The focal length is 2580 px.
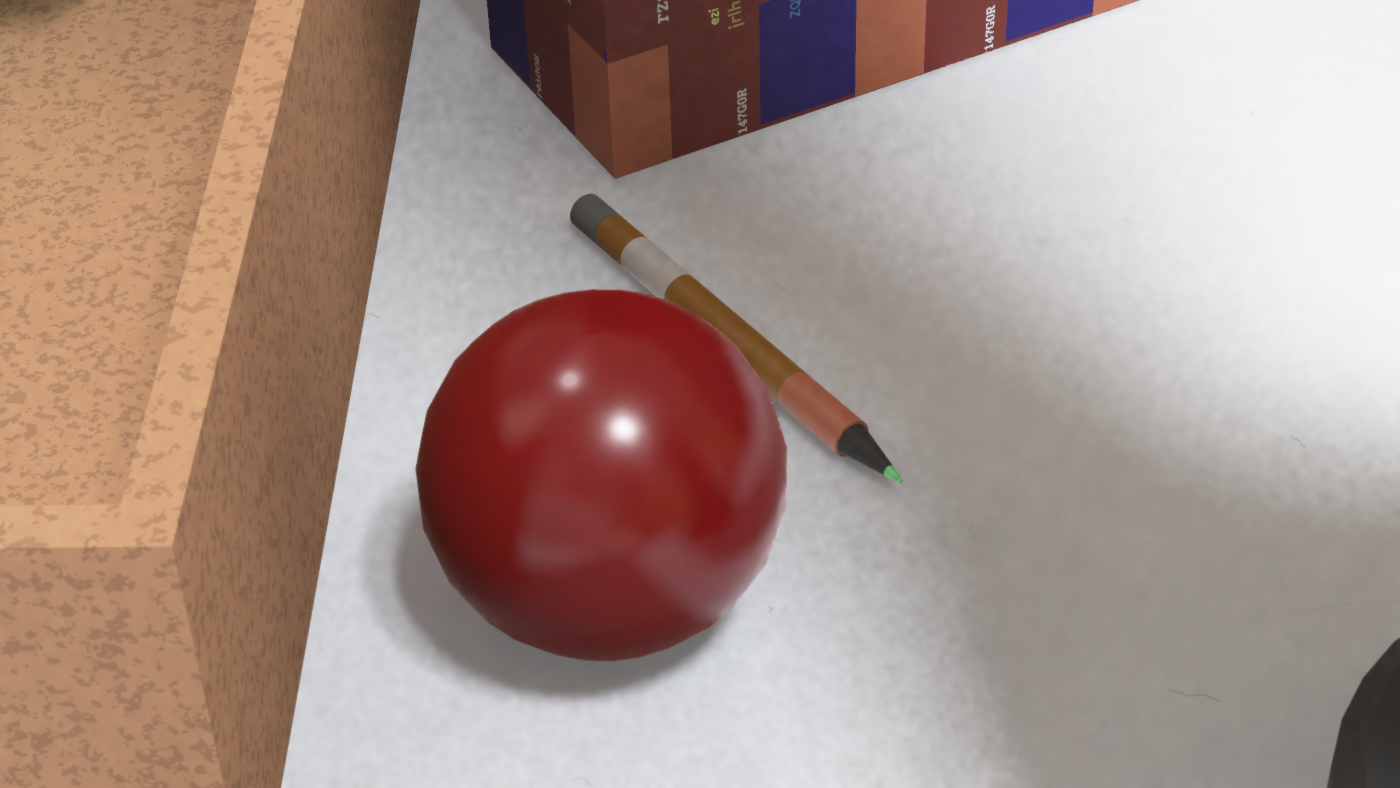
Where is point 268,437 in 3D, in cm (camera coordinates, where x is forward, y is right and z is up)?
(38.0, -6.3, -0.6)

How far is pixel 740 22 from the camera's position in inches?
19.57

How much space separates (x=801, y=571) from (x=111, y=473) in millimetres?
118

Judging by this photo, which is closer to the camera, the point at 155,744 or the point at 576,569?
the point at 155,744

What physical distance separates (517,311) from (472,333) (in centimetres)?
7.9

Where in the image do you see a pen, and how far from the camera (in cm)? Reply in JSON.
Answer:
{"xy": [755, 346], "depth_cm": 45.3}

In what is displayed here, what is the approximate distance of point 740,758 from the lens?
38.8 centimetres

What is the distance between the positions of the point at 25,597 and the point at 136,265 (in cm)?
16.7

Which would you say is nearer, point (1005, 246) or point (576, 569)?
point (576, 569)

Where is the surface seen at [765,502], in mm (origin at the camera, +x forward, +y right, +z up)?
(382, 10, -16)

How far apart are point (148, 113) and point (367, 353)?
3.57 inches

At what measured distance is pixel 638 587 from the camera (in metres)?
0.373

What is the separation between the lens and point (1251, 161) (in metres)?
0.504

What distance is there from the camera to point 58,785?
34.6cm

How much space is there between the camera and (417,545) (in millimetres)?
426

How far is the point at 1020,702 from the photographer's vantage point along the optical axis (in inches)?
15.58

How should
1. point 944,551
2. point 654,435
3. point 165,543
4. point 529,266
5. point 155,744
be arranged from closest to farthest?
point 165,543 → point 155,744 → point 654,435 → point 944,551 → point 529,266

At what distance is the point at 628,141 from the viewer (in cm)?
50.0
